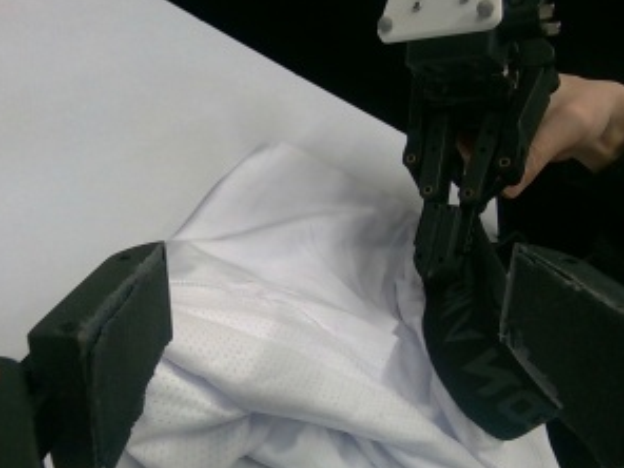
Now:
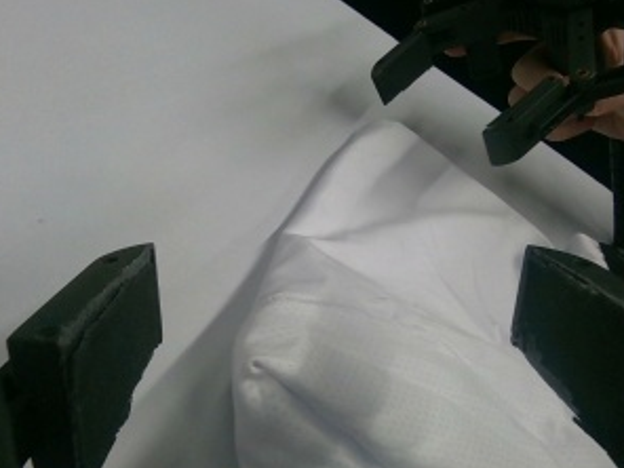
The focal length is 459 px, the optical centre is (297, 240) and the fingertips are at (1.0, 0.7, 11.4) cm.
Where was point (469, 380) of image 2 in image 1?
[320, 337]
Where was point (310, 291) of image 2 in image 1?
[178, 277]
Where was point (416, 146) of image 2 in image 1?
[303, 162]
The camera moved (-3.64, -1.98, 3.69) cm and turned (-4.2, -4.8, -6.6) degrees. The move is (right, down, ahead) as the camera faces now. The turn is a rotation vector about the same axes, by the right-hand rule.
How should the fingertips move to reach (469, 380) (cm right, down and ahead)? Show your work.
Match in image 1: (320, 337)
Lens distortion: small
With the camera's turn undone = (320, 337) rotated by (4.2, 4.8, 6.6) degrees = (349, 307)
Shift in x = 349 - 469 = -120 px
Pixels from centre = 349 - 297 = 52 px
Depth = (focal length * move right - pixels from centre * move ahead) / shift = (459 * (-3.64) - 52 * 3.69) / (-120) = (-1670.76 - 191.88) / (-120) = -1862.64 / (-120) = 15.5 cm
Right of the camera = (x - centre x) * depth / focal length = (469 - 297) * 15.5 / 459 = 5.8 cm
Down from the camera = (y - centre y) * depth / focal length = (380 - 240) * 15.5 / 459 = 4.7 cm
Offset = (right, down, depth) - fingertips = (5.8, 4.7, 15.5) - (1.0, 0.7, 11.4) = (4.8, 4.0, 4.1) cm
Between the fingers? no
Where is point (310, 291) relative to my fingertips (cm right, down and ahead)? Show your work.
Match in image 1: (178, 277)
Lens distortion: small
With the camera's turn undone = (178, 277) rotated by (4.2, 4.8, 6.6) degrees = (217, 232)
Shift in x = 217 - 310 = -93 px
Pixels from centre = 217 - 297 = -80 px
Depth = (focal length * move right - pixels from centre * move ahead) / shift = (459 * (-3.64) - (-80) * 3.69) / (-93) = (-1670.76 - (-295.2)) / (-93) = -1375.56 / (-93) = 14.8 cm
Right of the camera = (x - centre x) * depth / focal length = (310 - 297) * 14.8 / 459 = 0.4 cm
Down from the camera = (y - centre y) * depth / focal length = (291 - 240) * 14.8 / 459 = 1.6 cm
Offset = (right, down, depth) - fingertips = (0.4, 1.6, 14.8) - (1.0, 0.7, 11.4) = (-0.6, 0.9, 3.4) cm
Between the fingers? no
